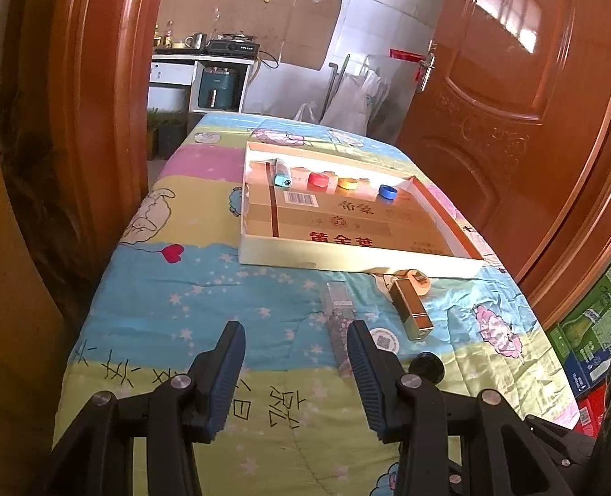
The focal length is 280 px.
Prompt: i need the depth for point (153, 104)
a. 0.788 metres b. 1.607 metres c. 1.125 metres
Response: b. 1.607 metres

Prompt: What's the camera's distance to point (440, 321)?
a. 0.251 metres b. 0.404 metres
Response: a. 0.251 metres

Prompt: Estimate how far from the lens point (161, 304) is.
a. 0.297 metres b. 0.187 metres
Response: b. 0.187 metres

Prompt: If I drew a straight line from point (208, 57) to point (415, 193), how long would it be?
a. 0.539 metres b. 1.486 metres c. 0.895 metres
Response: b. 1.486 metres

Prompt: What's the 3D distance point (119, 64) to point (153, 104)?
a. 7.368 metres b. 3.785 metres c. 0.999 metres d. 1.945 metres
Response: d. 1.945 metres

